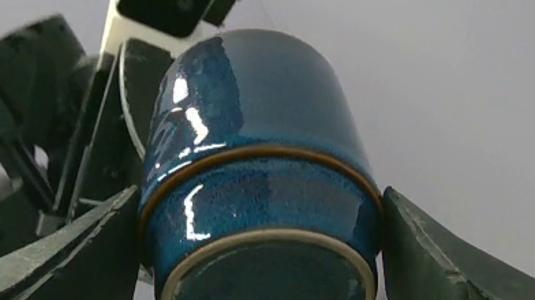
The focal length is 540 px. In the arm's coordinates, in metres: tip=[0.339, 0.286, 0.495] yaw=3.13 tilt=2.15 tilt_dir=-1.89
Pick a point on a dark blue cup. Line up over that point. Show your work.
Dark blue cup: pixel (261, 214)
Where the gripper would land: (259, 204)
Error right in the image ≈ 0.006 m
Error up in the image ≈ -0.039 m
Image right, in the arm's axes = (cos(yaw), sin(yaw)) = (cos(3.13), sin(3.13)) = (-1.000, 0.012)
Image up, in the arm's axes = (-sin(yaw), cos(yaw)) = (-0.012, -1.000)
Move = error right × image right + error up × image up = 0.006 × (-1.000, 0.012) + (-0.039) × (-0.012, -1.000) = (-0.006, 0.039) m
Target = tip + move = (0.339, 0.286) + (-0.006, 0.039) = (0.333, 0.325) m
Length of the move = √((-0.006)² + 0.039²) = 0.039 m
Lined up to begin with (within 0.02 m)? 0.039 ≥ 0.02, so no
